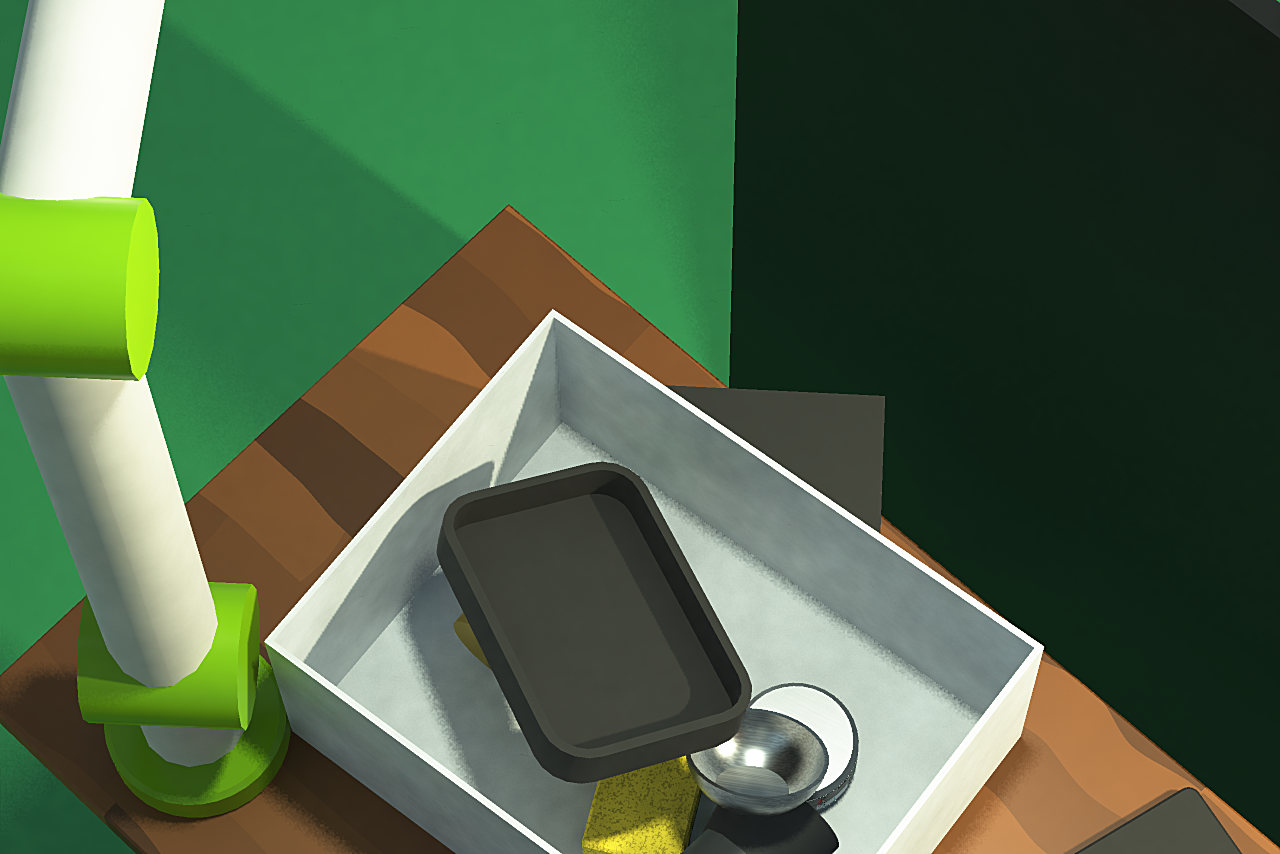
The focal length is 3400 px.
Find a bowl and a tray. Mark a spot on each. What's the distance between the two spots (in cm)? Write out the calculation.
Bowl: pixel (762, 765), depth ≈ 223.5 cm
Tray: pixel (592, 622), depth ≈ 224.0 cm
Difference in the image plane ≈ 14.6 cm
Depth difference = 224.0 - 223.5 = 0.5 cm
Distance = √(difference in the image plane² + depth difference²) = √(14.6² + 0.5²) = 14.6 cm
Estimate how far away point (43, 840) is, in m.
3.246
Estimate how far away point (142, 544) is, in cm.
198.0
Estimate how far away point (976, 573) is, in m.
3.128
